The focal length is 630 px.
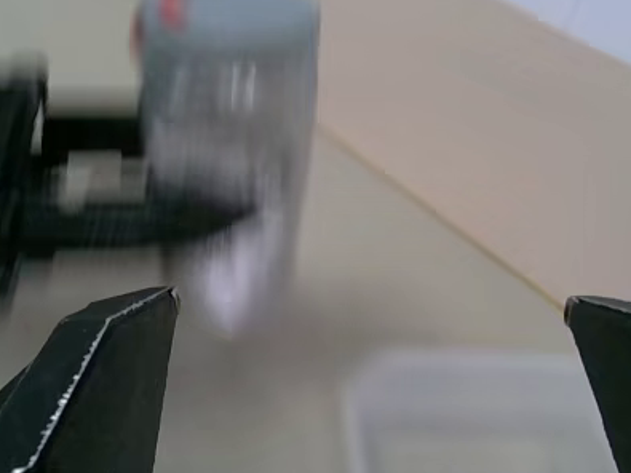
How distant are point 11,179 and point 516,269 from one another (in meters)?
0.275

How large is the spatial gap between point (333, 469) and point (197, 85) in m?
0.151

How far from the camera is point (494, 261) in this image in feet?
1.203

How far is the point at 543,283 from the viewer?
1.177ft

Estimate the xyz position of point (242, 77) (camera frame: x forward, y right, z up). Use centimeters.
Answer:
(18.0, -2.1, 4.5)

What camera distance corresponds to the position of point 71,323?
3.03 inches

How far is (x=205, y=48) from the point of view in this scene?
173mm

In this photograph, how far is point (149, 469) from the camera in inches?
3.45

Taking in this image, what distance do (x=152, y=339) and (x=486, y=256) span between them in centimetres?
30.5

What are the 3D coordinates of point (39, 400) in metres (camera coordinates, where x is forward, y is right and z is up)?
(0.064, -0.028, -0.017)

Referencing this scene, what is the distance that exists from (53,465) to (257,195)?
0.148m

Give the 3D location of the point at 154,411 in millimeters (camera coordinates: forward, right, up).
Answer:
(91, -23, -25)

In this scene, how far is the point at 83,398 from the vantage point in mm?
66

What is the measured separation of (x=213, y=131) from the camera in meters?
0.185

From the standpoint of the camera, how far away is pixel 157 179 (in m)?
0.194

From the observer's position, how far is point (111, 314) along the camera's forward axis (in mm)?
80

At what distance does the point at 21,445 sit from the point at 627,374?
2.93 inches
